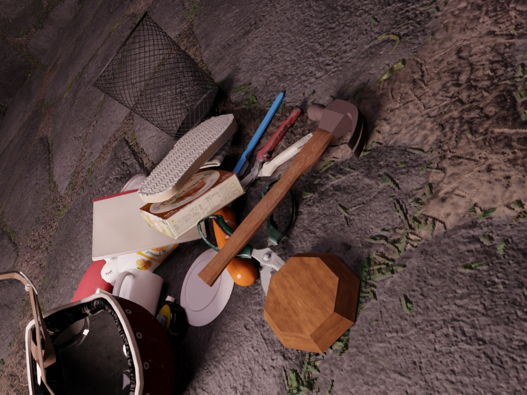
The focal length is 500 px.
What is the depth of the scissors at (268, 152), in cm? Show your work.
Opposite edges: (301, 111), (241, 183)
Actual size across the line of sight ≈ 15.2 cm
Size in the image = √((301 - 241)² + (183 - 111)²) = 94 px
Depth = focal length · actual size / size in the image = 500 · 15.2 / 94 = 80.9 cm
